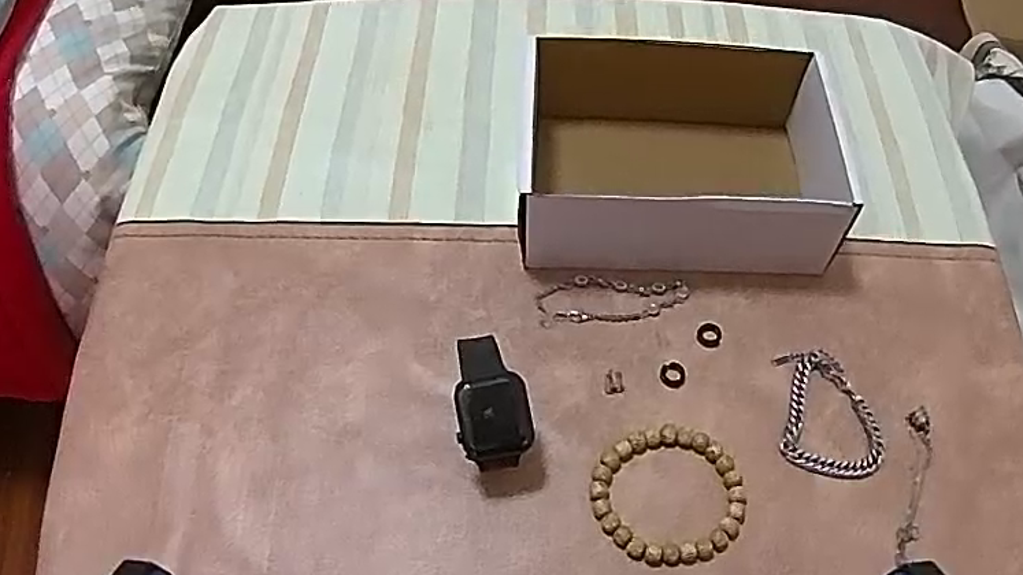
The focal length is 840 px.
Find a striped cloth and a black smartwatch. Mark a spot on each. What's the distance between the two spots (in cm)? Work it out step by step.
Striped cloth: at (362, 106), depth ~ 54.6 cm
Black smartwatch: at (490, 396), depth ~ 39.2 cm
Gap in the image plane ~ 20.2 cm
Depth gap = 54.6 - 39.2 = 15.4 cm
Total distance = sqrt(gap in the image plane**2 + depth gap**2) = sqrt(20.2**2 + 15.4**2) = 25.4 cm
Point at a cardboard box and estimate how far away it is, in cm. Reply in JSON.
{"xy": [666, 155], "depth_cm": 52.4}
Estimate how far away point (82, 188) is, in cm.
54.6
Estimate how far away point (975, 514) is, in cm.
40.9
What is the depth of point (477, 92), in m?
0.552
